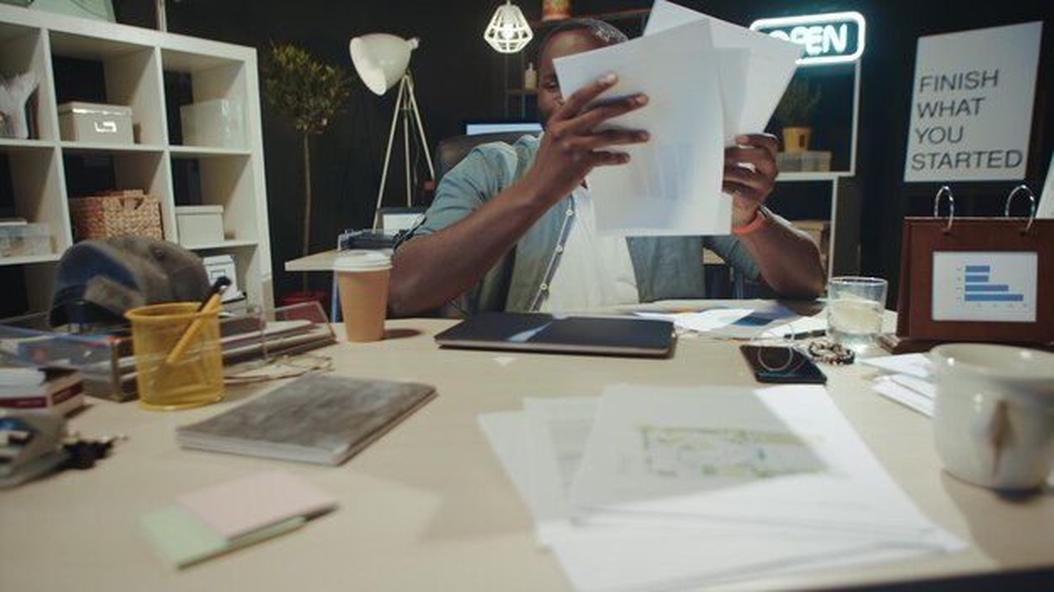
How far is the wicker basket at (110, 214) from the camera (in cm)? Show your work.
Edges: (70, 215), (161, 214)
Actual span ≈ 32.3 cm
Span in pixels = √((161 - 70)² + (215 - 214)²) = 91 px
Focal length ≈ 660 px
Distance = focal length · actual span / span in pixels = 660 · 32.3 / 91 = 234.3 cm
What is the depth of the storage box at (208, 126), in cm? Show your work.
Edges: (180, 123), (244, 123)
Actual span ≈ 27.2 cm
Span in pixels = 244 - 180 = 64 px
Distance = focal length · actual span / span in pixels = 660 · 27.2 / 64 = 280.5 cm
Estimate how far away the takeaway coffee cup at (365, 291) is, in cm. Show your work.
Edges: (361, 250), (361, 342)
Actual span ≈ 13.9 cm
Span in pixels = 342 - 250 = 92 px
Distance = focal length · actual span / span in pixels = 660 · 13.9 / 92 = 99.7 cm
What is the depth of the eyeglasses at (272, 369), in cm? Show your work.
Edges: (225, 379), (332, 360)
Actual span ≈ 14.4 cm
Span in pixels = √((332 - 225)² + (379 - 360)²) = 109 px
Distance = focal length · actual span / span in pixels = 660 · 14.4 / 109 = 87.2 cm
